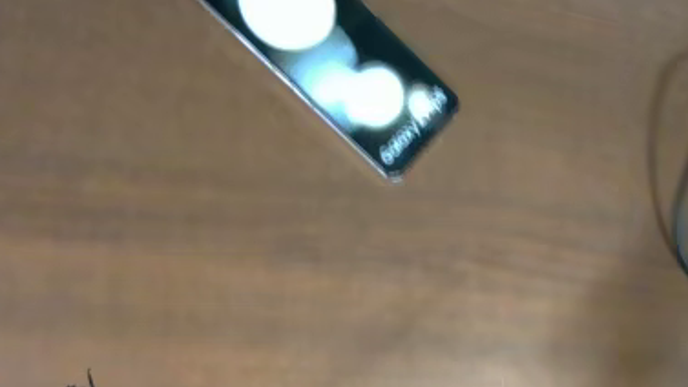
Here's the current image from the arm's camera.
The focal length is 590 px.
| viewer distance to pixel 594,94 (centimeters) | 41 |
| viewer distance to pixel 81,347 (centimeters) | 31 |
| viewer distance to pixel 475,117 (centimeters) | 38 |
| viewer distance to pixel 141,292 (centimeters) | 32 |
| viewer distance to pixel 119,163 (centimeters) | 33 |
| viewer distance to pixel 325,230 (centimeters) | 35 |
